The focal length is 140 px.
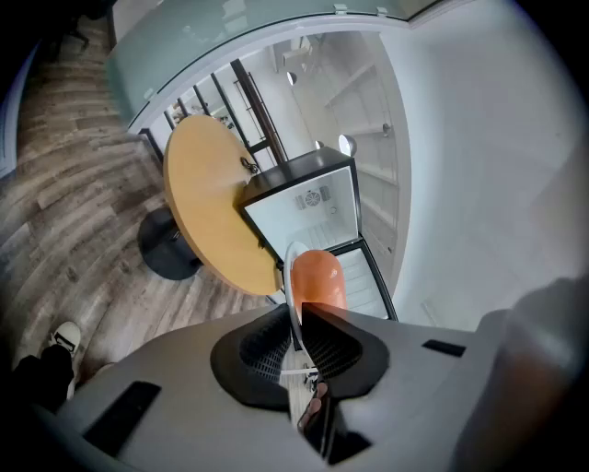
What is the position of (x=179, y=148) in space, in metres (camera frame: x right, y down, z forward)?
(-0.331, -0.245, 0.291)

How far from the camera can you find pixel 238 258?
0.46 meters

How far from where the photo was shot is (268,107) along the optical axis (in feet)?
10.28

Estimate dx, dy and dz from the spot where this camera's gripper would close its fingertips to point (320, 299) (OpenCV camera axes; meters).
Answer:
(0.014, 0.002, 0.002)

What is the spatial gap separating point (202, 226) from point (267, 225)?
0.36m

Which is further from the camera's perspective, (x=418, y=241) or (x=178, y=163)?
(x=418, y=241)

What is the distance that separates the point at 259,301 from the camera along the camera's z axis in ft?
5.70

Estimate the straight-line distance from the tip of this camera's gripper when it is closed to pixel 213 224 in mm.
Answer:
384

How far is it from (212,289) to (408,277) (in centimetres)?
322.5

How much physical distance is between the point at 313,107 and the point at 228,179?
442.8cm

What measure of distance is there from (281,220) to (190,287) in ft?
2.84

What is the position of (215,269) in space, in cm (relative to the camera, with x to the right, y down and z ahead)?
(-21.2, 9.5, 34.0)

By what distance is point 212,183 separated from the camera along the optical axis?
427mm

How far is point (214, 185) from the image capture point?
43.9cm

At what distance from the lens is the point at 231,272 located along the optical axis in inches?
15.57

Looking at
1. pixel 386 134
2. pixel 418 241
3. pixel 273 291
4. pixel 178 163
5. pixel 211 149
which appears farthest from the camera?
pixel 386 134

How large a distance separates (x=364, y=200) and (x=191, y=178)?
180.79 inches

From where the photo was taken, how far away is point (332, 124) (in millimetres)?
3480

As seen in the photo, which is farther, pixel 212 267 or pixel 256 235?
pixel 256 235

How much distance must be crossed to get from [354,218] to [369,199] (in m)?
3.97

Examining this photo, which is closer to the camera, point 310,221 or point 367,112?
point 310,221

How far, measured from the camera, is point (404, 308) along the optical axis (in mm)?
3111

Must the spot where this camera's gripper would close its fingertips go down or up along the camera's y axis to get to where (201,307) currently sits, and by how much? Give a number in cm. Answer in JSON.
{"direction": "down", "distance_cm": 52.0}

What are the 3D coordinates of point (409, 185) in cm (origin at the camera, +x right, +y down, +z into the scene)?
(125.9, -53.7, 123.2)

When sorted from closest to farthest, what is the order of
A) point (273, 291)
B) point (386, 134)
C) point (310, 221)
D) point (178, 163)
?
point (178, 163) → point (273, 291) → point (310, 221) → point (386, 134)

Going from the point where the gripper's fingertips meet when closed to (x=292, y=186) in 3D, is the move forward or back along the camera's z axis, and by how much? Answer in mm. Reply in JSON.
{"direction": "forward", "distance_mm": 376}

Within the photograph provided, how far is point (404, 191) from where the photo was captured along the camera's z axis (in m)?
1.36
